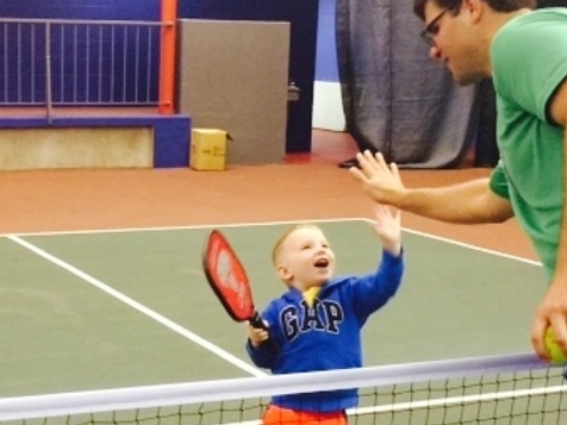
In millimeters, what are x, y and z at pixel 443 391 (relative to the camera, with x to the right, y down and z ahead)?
(871, 977, 6740)

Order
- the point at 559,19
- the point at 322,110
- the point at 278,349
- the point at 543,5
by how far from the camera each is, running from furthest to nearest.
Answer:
the point at 322,110
the point at 543,5
the point at 278,349
the point at 559,19

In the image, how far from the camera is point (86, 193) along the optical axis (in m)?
14.1

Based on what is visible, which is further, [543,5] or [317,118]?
[317,118]

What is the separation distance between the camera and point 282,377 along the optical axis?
2860 mm

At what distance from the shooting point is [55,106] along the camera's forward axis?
57.9 ft

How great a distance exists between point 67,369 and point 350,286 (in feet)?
9.63

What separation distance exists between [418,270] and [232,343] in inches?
118

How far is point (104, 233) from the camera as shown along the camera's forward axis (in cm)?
1127

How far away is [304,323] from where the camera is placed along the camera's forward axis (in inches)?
166

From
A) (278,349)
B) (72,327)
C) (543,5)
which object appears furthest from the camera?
(543,5)

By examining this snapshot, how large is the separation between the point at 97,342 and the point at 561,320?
5205mm

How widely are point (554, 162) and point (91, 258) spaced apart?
7.75m

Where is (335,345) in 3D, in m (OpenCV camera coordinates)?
(0.18, 0.46, 4.22)

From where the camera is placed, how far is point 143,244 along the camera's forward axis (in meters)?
10.8

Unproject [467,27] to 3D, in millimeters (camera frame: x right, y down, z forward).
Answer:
(401, -403, 2792)

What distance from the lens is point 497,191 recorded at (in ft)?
10.7

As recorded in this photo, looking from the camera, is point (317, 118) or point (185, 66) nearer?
point (185, 66)

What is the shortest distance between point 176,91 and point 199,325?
9700mm

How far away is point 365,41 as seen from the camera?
17833 millimetres

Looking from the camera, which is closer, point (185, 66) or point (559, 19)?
point (559, 19)

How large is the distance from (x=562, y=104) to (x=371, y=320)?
5702mm

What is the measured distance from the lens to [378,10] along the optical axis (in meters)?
17.4
